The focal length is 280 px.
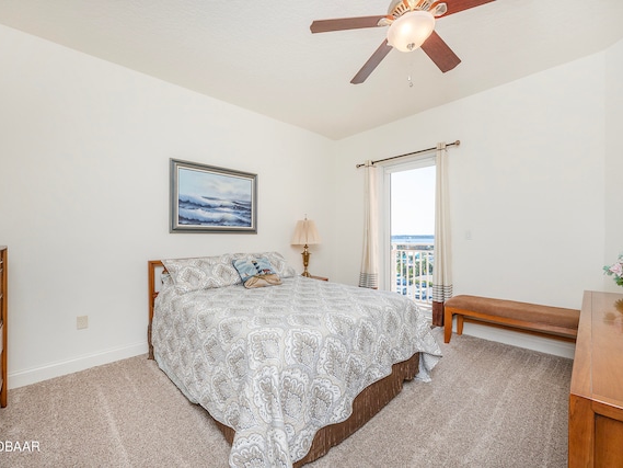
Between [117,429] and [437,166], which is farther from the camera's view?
[437,166]

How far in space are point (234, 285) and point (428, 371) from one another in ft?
6.19

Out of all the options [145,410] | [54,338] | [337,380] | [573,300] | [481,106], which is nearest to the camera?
[337,380]

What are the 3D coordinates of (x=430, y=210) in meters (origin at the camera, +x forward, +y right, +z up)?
(3.84, 1.62, 0.31)

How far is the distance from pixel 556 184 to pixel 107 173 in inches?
172

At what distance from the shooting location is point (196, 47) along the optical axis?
7.74 ft

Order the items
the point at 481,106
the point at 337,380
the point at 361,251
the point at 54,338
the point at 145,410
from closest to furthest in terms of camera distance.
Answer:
the point at 337,380, the point at 145,410, the point at 54,338, the point at 481,106, the point at 361,251

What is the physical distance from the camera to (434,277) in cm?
353

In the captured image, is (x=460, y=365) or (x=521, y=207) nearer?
(x=460, y=365)

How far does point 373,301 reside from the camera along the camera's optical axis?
81.8 inches

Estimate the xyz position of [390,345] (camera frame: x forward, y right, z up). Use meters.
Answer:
(1.95, 0.54, -0.78)

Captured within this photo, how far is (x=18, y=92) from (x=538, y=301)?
509 cm

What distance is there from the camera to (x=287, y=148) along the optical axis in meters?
4.09

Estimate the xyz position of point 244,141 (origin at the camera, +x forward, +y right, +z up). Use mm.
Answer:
(3554, -875, 1194)

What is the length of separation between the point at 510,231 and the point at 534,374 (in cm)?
142

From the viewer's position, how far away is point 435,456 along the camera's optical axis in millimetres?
1504

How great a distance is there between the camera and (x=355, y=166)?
4555 millimetres

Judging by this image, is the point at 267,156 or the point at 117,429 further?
the point at 267,156

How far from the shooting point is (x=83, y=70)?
239 centimetres

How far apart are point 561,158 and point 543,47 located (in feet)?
3.41

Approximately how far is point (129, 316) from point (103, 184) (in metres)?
1.28

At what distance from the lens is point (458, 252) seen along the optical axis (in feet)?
11.4

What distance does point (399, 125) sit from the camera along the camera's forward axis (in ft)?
13.1
